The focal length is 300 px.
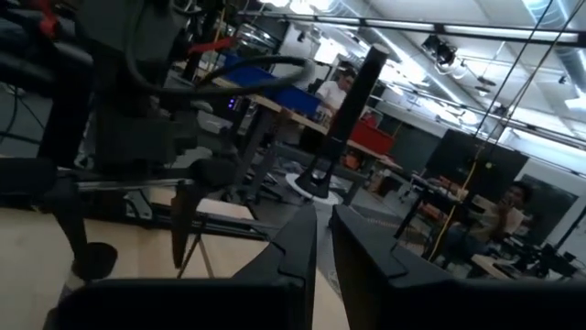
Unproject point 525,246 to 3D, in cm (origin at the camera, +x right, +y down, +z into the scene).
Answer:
(169.8, 59.2, 218.0)

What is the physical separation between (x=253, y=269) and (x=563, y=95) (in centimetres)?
524.2

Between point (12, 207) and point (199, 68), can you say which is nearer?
point (12, 207)

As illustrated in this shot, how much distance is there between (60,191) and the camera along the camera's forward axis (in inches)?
9.00

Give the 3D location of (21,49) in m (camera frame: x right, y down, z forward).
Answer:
(-0.770, -0.328, 0.830)

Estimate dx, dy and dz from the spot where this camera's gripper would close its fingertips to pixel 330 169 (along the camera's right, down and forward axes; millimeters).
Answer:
(225, 2, 1871)

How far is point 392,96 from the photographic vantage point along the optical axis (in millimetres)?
5119

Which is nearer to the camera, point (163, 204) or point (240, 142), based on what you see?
point (163, 204)

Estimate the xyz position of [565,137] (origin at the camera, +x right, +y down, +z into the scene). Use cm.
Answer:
(389.1, -41.7, 425.2)

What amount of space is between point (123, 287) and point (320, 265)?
264.4 cm

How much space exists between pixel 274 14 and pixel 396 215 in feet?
13.38

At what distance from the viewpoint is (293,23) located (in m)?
5.21

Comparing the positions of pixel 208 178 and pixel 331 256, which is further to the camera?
pixel 331 256

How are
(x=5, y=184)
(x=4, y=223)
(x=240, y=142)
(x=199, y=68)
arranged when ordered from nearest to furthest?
(x=5, y=184), (x=4, y=223), (x=199, y=68), (x=240, y=142)

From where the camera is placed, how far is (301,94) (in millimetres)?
2713

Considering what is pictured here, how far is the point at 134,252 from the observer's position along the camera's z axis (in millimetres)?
556

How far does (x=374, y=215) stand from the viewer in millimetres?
4375

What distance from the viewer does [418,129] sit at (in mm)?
4900

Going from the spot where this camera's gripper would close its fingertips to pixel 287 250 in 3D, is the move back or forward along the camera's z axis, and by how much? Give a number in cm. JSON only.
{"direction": "back", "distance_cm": 3.9}

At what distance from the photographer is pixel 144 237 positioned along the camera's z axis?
606mm

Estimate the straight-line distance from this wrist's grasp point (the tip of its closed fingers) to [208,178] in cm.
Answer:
20.6

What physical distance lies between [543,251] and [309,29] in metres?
4.59

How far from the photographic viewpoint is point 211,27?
1.28 m

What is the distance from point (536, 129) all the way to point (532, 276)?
3313mm

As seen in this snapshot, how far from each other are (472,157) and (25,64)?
8.591 ft

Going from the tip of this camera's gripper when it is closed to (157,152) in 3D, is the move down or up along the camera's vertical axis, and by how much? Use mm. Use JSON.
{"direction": "up", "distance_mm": 29}

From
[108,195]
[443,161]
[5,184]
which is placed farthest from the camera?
[443,161]
